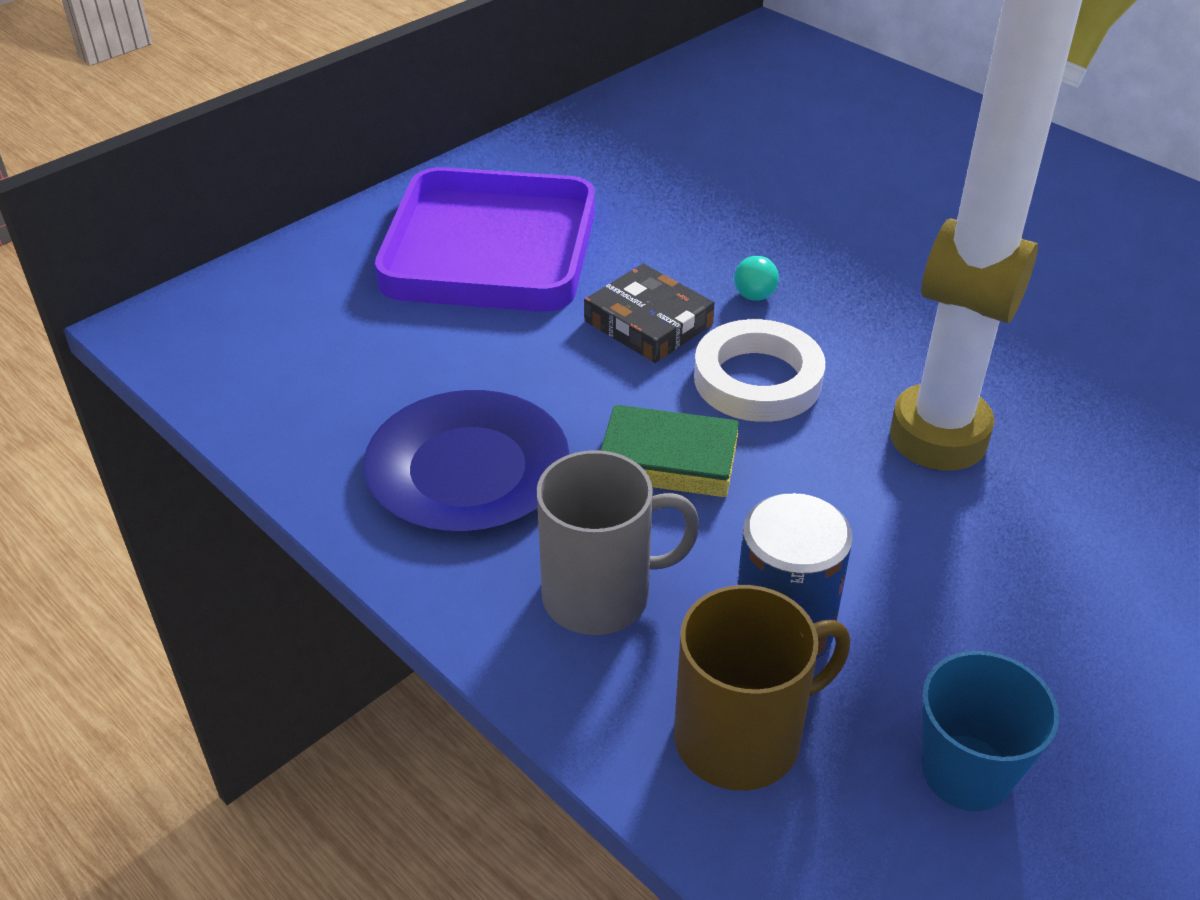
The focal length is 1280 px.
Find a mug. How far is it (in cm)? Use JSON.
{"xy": [748, 657], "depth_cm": 88.2}
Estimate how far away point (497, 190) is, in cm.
137.6
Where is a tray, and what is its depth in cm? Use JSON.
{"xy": [488, 239], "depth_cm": 131.5}
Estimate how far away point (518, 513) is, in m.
1.013
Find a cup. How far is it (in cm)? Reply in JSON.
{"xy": [984, 722], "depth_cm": 86.1}
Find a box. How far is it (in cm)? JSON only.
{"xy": [649, 312], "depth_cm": 118.4}
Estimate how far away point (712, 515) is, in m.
1.031
